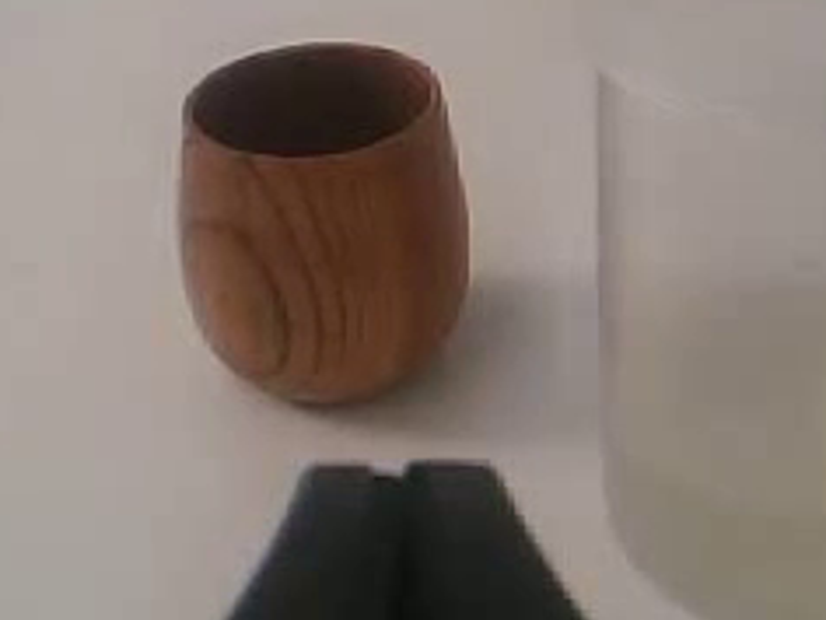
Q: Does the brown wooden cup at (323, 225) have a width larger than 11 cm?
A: No.
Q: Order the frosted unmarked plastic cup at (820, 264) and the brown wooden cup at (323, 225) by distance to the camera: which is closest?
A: The frosted unmarked plastic cup.
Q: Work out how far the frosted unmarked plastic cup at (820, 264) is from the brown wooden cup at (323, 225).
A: ~126 mm.
